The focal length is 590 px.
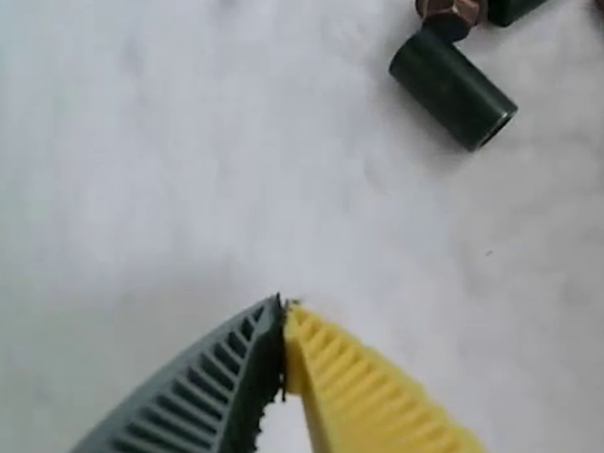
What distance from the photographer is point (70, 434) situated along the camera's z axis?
148mm

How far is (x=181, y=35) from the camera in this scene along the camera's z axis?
0.553ft

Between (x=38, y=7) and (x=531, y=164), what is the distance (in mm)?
148

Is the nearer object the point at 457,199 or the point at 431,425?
the point at 431,425

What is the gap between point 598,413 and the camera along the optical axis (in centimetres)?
14.8

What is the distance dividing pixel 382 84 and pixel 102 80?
0.260 feet

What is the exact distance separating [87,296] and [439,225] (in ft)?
0.311

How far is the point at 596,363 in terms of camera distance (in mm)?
150

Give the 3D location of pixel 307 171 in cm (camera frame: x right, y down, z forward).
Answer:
(0.2, -1.5, 16.0)

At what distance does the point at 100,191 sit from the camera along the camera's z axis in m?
0.160

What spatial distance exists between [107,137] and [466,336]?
110mm

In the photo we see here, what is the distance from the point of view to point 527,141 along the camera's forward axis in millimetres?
161

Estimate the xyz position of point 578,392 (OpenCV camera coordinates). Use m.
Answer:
(0.070, 0.042, 0.148)

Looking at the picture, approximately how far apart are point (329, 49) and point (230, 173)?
4.6 centimetres

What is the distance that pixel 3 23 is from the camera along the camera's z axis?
170mm

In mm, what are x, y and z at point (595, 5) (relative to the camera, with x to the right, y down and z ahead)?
(85, -64, 168)

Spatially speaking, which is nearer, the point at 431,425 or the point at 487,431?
the point at 431,425

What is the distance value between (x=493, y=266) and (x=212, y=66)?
9.6cm

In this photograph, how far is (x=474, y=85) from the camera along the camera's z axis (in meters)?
0.146

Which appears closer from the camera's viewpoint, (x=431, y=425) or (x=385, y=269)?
(x=431, y=425)

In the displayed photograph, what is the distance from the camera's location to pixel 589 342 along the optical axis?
151 mm
